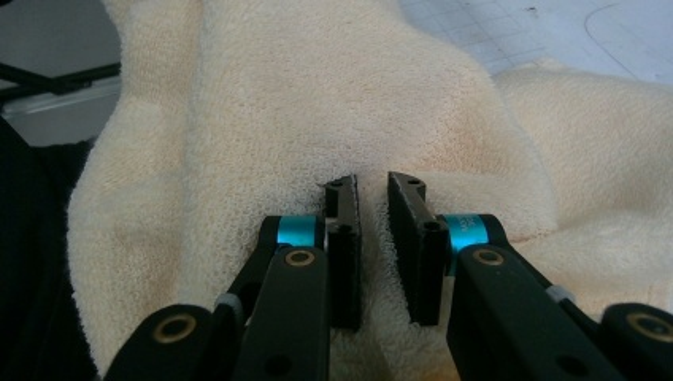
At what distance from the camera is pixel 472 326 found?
0.202 ft

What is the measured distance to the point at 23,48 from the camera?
1480 millimetres

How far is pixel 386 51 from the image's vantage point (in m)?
0.153

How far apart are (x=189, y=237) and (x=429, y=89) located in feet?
0.346

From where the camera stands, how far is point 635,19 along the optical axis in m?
0.221

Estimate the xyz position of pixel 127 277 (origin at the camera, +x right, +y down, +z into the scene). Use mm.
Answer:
(-71, 30, 116)

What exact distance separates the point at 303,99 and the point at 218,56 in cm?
3.8

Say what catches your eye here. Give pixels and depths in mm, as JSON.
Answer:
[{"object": "towel", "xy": [318, 96], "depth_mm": 137}]

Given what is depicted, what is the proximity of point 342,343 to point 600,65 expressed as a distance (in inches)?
8.73

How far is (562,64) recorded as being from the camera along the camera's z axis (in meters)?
0.202

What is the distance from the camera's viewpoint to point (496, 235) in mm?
77

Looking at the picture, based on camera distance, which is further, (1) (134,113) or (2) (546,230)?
(1) (134,113)

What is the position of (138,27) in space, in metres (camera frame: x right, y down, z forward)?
(-0.093, -0.076, 0.161)

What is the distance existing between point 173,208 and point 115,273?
0.095 ft

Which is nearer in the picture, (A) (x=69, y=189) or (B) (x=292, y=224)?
(B) (x=292, y=224)

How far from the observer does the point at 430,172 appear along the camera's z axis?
0.425ft

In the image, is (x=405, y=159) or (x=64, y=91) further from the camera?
(x=64, y=91)

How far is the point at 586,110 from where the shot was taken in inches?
6.14
